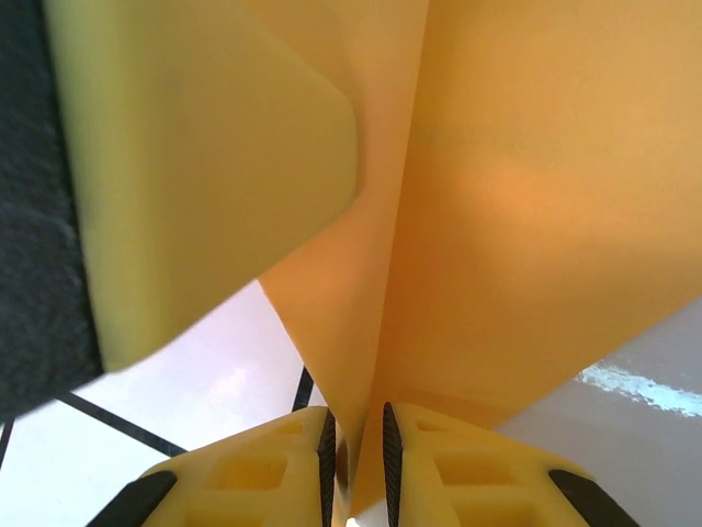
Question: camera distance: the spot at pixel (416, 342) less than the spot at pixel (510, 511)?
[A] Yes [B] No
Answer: [B]

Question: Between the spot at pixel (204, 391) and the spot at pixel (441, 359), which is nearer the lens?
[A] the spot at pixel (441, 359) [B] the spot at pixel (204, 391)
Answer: [A]

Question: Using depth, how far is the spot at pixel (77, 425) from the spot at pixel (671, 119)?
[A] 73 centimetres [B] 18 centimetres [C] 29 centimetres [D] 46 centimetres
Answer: [B]

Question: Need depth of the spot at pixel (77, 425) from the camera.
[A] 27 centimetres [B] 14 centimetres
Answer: [B]

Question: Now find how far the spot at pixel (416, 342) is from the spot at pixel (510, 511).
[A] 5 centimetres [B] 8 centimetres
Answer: [A]

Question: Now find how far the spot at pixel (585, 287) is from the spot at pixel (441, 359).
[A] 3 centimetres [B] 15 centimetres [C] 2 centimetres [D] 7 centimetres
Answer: [A]

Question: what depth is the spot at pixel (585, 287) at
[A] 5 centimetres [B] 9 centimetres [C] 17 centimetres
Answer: [B]

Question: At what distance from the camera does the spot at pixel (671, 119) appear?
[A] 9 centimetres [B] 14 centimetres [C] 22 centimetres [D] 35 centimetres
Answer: [A]

